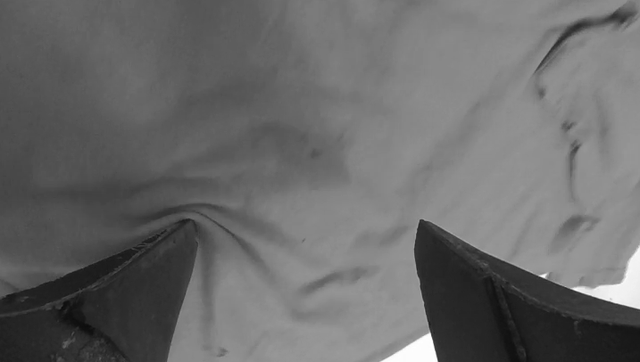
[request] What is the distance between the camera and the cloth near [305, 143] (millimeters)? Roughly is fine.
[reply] 156
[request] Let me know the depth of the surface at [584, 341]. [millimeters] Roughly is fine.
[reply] 61
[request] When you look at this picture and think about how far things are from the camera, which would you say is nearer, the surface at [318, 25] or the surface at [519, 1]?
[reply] surface at [318, 25]
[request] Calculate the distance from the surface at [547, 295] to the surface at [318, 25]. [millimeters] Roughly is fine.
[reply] 108
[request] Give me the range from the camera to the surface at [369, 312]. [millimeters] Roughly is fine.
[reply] 235
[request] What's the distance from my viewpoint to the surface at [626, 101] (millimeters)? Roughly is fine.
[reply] 260
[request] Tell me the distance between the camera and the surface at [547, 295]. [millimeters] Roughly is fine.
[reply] 81
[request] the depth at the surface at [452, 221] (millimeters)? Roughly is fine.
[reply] 235
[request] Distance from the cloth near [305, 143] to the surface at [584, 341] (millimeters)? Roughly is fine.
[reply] 114
